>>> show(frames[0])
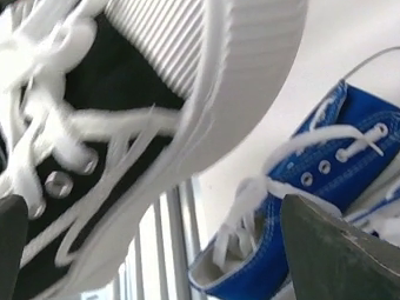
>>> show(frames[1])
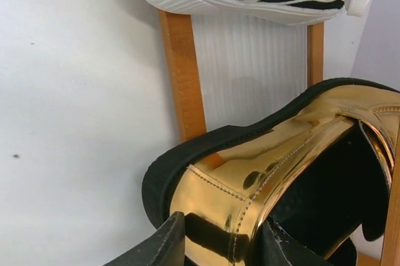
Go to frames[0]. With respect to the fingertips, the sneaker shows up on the right side of the frame.
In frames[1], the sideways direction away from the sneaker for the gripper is left.
